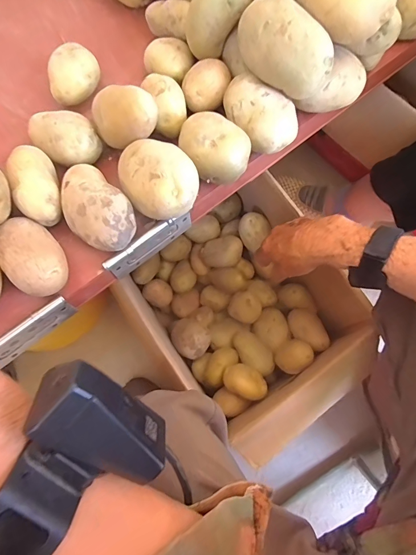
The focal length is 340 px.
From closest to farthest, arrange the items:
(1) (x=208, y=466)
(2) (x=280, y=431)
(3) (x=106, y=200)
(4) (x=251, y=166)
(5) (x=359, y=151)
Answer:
1. (1) (x=208, y=466)
2. (3) (x=106, y=200)
3. (4) (x=251, y=166)
4. (2) (x=280, y=431)
5. (5) (x=359, y=151)

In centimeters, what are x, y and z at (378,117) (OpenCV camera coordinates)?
(31.2, -29.3, 62.7)

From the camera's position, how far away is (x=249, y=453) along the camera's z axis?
0.460 metres

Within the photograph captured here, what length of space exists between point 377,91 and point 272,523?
665 mm

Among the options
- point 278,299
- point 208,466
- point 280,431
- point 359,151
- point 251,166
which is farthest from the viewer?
point 359,151

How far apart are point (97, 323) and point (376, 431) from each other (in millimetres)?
604

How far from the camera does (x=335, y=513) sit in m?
0.631

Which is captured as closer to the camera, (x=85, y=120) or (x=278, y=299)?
(x=85, y=120)

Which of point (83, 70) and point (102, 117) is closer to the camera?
point (102, 117)

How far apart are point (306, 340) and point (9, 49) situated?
22.11 inches

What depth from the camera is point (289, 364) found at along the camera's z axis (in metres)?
0.525

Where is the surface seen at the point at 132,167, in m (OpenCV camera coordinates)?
(-0.066, -0.096, 0.301)

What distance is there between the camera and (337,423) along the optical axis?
67.3 cm

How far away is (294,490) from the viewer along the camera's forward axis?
0.639 meters

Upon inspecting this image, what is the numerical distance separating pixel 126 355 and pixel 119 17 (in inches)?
24.95

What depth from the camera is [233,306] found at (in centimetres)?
59.0

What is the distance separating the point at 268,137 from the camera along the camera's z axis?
32.8 cm

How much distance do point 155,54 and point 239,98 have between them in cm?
11.3

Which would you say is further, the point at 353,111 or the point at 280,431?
the point at 353,111

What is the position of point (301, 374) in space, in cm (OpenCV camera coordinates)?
(14.2, 14.6, 52.0)

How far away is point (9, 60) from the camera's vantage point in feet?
1.312

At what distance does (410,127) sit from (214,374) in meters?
0.543

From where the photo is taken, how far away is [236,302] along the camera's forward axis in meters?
0.585
